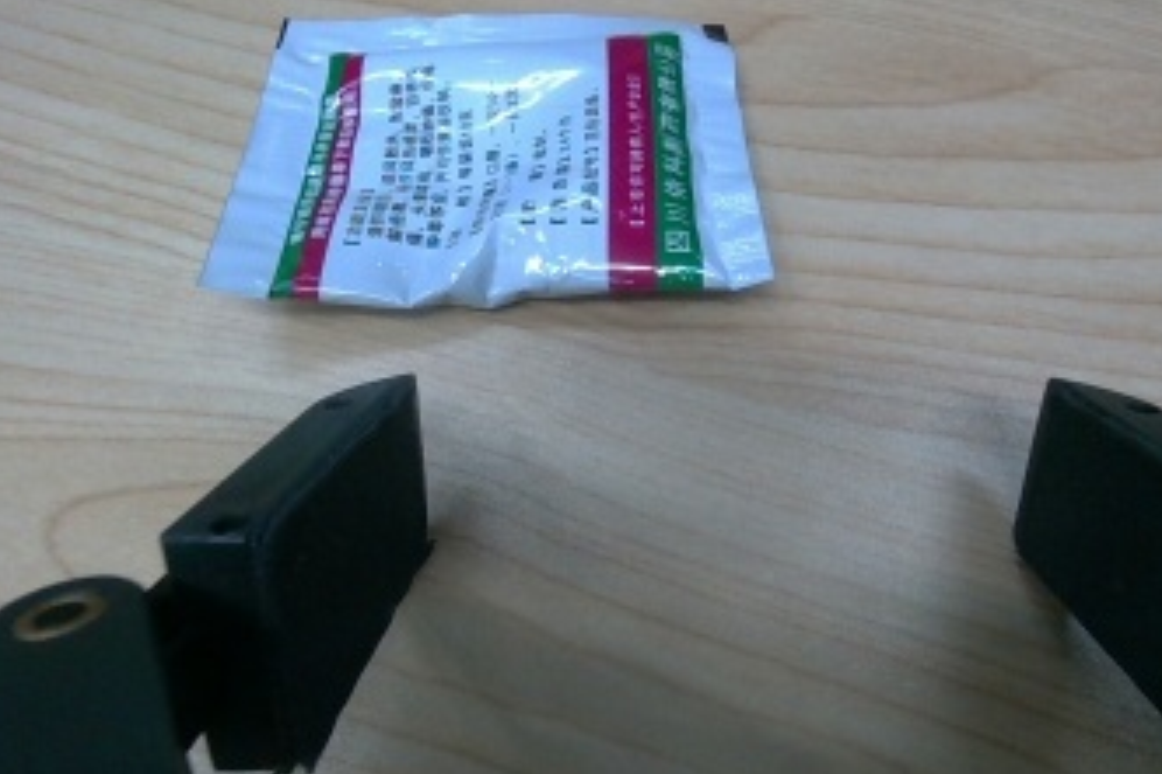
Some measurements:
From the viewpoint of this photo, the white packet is 12.3 cm away.
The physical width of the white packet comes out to 8.2 cm.
